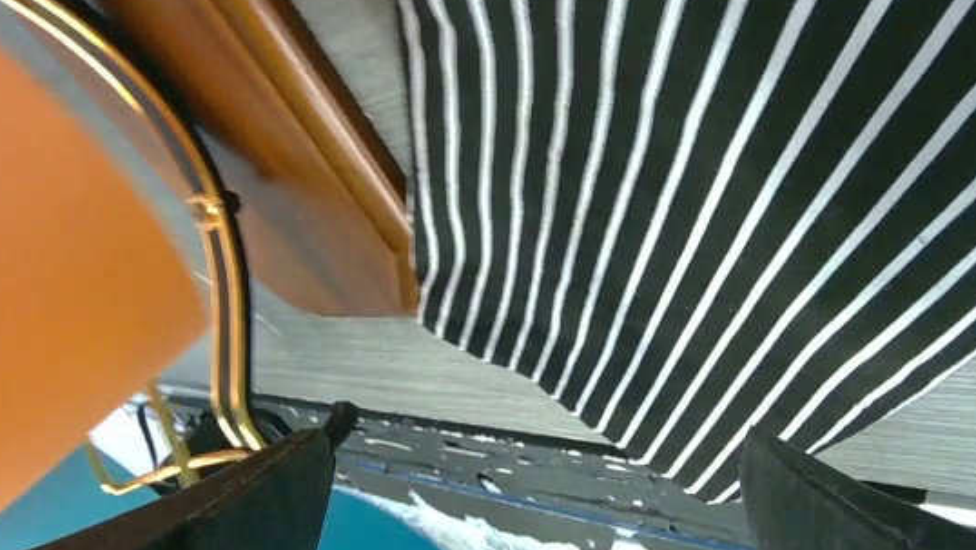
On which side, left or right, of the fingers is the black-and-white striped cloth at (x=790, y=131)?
right
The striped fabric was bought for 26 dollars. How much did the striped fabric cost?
The striped fabric cost 26 dollars.
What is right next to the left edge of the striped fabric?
A shiny brown wooden-looking piece
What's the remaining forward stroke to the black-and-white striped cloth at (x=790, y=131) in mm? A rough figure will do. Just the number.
33
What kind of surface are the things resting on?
They are on a light greyish surface with a fine streaky grain.
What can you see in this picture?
Striped fabric, a brown wooden-looking piece, an orange object, gold-coloured wire, gripper fingers
